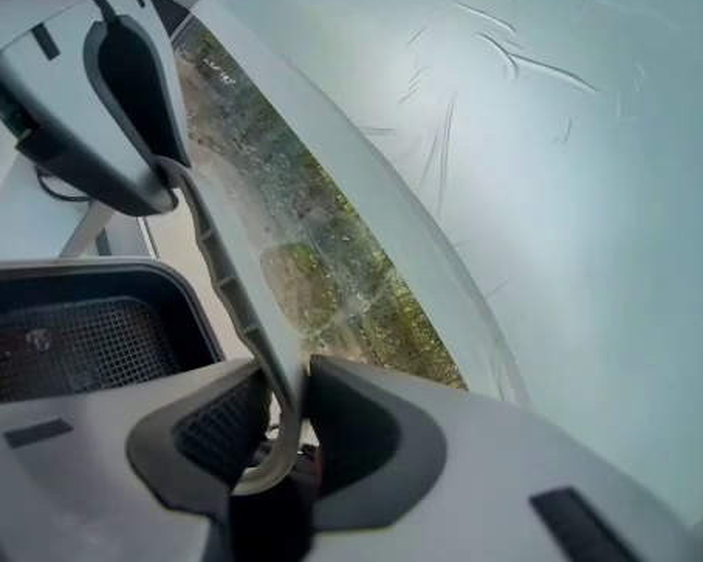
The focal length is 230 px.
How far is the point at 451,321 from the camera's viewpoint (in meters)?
0.207

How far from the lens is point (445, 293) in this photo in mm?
204

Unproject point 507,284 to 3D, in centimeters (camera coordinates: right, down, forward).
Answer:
(13.1, 0.5, 18.9)

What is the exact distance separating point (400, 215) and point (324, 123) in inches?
4.57

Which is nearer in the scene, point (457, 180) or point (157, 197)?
point (157, 197)

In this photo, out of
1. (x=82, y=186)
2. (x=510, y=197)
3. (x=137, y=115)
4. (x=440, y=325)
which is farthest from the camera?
(x=440, y=325)

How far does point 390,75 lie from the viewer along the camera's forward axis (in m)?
0.170

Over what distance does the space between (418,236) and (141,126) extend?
0.210 m

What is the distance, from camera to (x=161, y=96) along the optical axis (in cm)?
6.6

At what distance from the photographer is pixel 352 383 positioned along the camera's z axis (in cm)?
8.5

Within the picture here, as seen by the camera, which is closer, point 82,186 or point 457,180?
point 82,186

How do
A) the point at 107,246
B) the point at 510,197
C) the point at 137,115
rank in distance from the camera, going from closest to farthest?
the point at 137,115
the point at 510,197
the point at 107,246

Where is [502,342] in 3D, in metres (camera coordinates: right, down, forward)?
(0.134, 0.056, 0.200)

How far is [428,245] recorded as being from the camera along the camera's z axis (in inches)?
7.82

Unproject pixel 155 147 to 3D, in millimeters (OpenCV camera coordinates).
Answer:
(-100, -69, 82)

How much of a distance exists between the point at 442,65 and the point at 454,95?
0.032m

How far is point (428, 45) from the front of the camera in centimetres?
15.5

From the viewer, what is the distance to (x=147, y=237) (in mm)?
328

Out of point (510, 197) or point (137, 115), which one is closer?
point (137, 115)

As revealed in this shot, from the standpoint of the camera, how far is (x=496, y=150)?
16.8 centimetres

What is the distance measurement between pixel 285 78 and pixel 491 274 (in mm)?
283

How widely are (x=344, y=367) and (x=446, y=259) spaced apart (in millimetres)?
141
